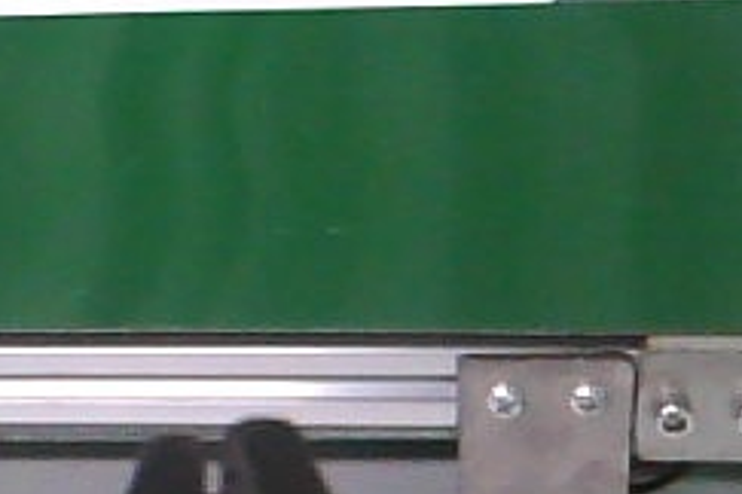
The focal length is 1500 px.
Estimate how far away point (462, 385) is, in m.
0.299
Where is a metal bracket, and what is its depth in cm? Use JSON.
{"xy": [545, 419], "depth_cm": 30.0}
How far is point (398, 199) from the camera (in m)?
0.343
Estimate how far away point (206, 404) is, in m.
0.308
